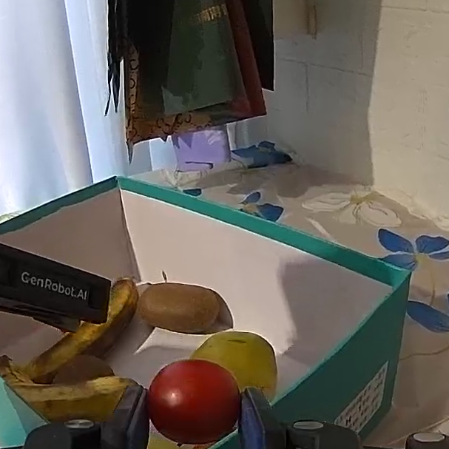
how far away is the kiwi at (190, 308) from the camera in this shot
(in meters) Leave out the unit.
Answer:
0.444
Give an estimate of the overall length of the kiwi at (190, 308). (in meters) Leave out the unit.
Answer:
0.067
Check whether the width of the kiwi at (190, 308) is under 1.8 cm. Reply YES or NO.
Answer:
NO.
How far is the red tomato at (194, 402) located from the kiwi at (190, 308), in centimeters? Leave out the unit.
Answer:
31.2
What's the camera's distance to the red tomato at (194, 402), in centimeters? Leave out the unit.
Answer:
13.2
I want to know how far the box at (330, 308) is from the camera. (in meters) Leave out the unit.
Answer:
0.365
